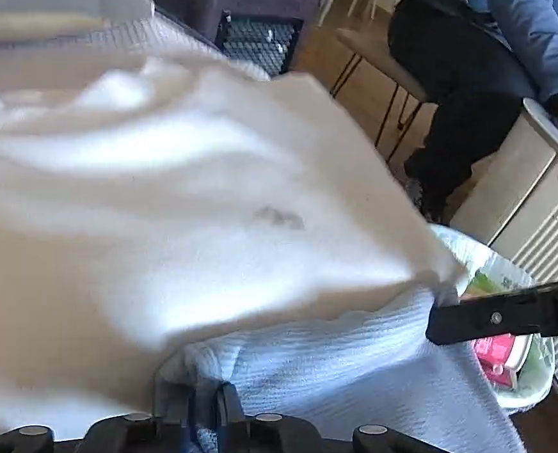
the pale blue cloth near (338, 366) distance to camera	17 centimetres
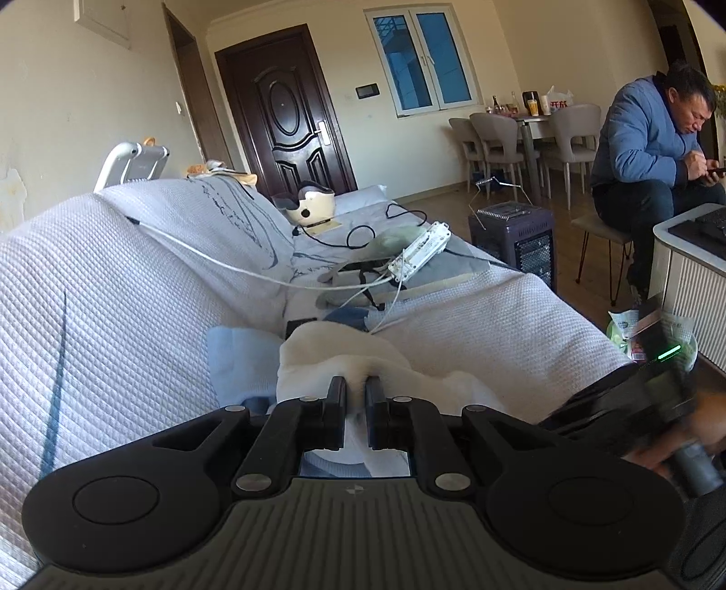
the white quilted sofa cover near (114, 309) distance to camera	34 centimetres
